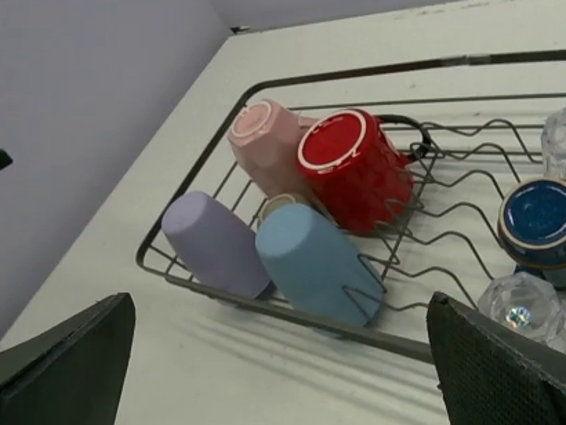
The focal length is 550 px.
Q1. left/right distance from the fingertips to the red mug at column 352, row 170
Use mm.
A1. right: 60 millimetres

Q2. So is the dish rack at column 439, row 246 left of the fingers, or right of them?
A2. right

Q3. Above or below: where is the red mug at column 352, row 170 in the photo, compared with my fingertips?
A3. above

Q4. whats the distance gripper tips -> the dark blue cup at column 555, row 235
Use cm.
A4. 24.4 centimetres

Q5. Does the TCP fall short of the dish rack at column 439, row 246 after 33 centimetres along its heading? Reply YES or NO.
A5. NO

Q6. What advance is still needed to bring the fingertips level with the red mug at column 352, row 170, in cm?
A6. 24.1 centimetres

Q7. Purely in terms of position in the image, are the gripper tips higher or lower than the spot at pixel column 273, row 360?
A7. higher

